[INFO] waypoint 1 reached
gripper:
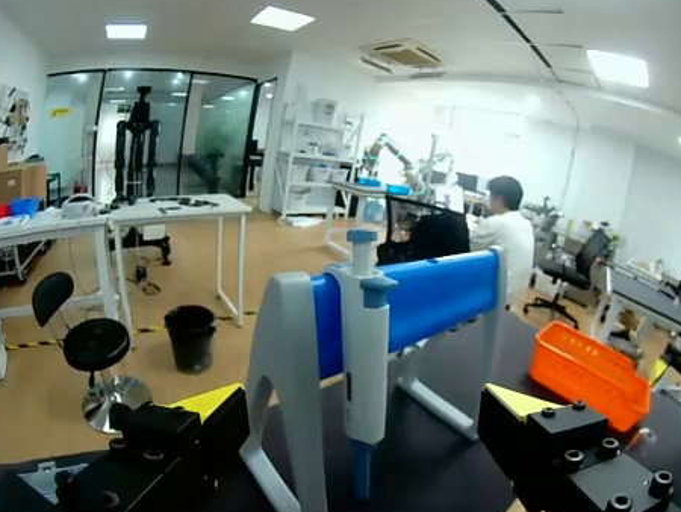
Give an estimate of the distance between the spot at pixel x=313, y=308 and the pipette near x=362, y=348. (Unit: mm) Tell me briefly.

About 38 millimetres apart.

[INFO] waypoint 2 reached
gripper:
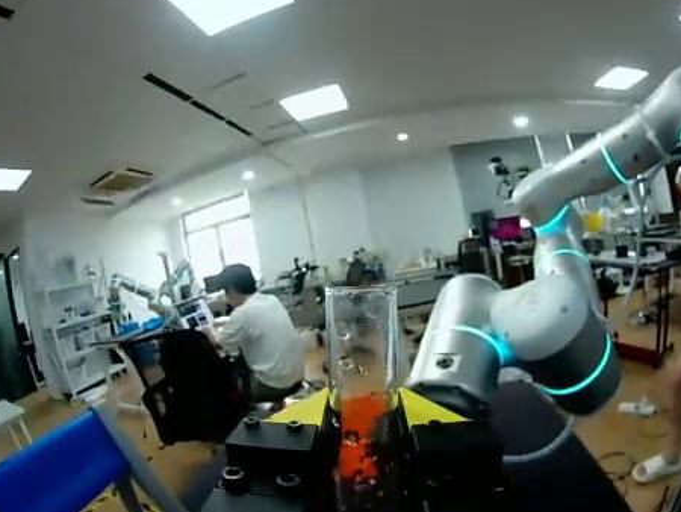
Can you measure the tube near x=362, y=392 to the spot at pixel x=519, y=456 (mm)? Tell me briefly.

That's roughly 472 millimetres.

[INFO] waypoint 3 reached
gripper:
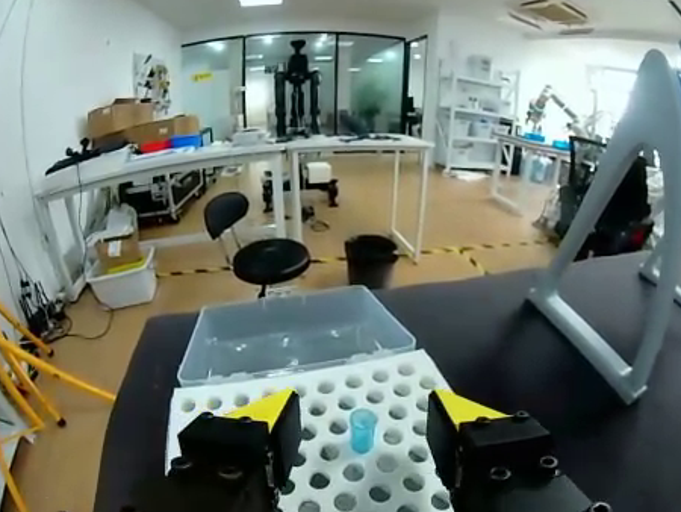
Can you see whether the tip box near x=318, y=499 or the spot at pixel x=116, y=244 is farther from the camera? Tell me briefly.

The spot at pixel x=116, y=244 is the more distant one.

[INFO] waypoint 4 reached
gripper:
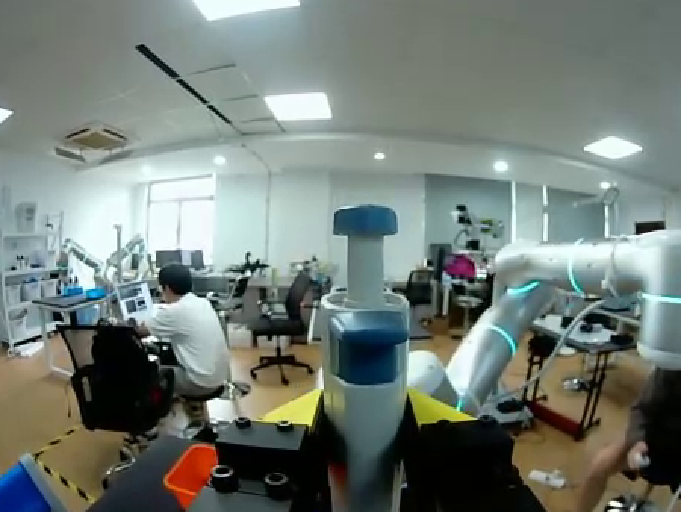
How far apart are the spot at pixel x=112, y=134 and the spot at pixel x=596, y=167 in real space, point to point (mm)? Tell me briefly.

Best guess: 6437 millimetres.

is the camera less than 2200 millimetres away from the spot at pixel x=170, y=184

No.

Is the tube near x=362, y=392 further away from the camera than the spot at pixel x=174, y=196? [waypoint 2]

No.

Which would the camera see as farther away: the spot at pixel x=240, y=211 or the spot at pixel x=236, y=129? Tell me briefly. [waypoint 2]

The spot at pixel x=240, y=211 is the more distant one.

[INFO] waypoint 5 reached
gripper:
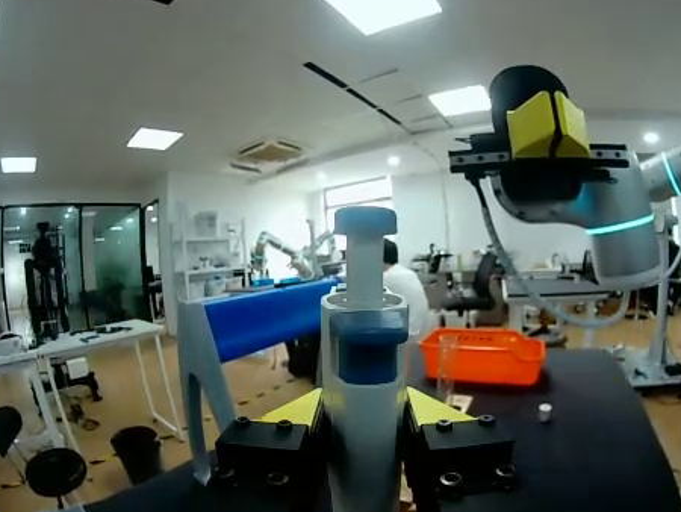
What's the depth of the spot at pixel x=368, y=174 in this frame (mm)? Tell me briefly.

The spot at pixel x=368, y=174 sits about 5792 millimetres away.

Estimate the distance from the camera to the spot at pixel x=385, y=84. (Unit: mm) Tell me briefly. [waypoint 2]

Somewhere near 2817 millimetres.

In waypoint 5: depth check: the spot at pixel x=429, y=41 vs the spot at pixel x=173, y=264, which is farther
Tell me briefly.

That would be the spot at pixel x=173, y=264.

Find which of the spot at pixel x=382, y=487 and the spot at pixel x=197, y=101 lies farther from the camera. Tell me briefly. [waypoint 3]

The spot at pixel x=197, y=101 is deeper.

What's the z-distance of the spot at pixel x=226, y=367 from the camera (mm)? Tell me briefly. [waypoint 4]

About 1810 millimetres from the camera.

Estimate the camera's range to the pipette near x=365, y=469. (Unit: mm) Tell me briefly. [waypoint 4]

74 millimetres from the camera.

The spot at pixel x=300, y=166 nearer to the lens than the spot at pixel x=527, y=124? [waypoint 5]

No.

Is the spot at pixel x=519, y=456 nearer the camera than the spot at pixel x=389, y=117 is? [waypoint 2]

Yes.

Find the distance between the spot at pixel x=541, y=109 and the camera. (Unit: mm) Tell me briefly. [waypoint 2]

3470 millimetres.

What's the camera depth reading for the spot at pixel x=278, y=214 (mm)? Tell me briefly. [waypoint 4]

Somewhere near 5168 millimetres.

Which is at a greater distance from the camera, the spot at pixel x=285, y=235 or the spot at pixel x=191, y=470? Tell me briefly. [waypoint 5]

Looks like the spot at pixel x=285, y=235.

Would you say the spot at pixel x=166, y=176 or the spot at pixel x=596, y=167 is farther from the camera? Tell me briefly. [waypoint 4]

The spot at pixel x=166, y=176 is more distant.

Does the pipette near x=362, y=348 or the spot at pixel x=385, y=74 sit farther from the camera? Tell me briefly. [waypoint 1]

That's the spot at pixel x=385, y=74.

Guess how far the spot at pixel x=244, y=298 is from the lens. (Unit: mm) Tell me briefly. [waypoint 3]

Maybe 1641 millimetres.

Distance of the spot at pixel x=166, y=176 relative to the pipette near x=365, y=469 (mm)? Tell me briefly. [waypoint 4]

Approximately 6109 millimetres.

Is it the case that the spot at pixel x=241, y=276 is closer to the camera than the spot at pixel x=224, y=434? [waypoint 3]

No.

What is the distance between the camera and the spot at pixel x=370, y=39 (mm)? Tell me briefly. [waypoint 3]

It's roughly 4729 millimetres from the lens.

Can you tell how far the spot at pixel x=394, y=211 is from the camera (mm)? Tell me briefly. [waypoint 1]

About 1581 millimetres.

